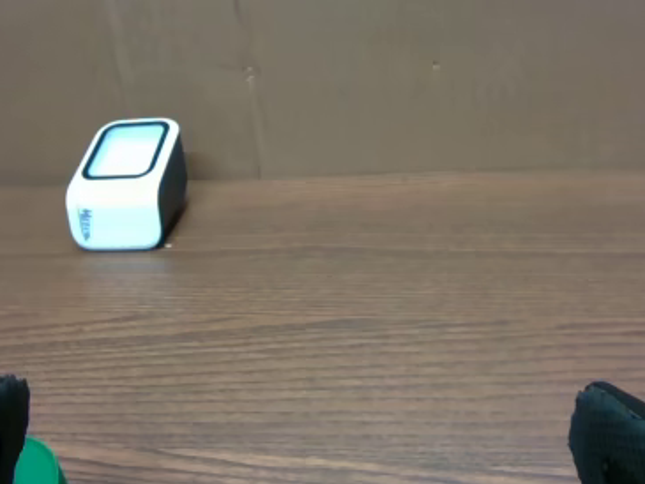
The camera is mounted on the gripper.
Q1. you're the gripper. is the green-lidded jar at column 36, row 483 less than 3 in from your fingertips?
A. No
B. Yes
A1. A

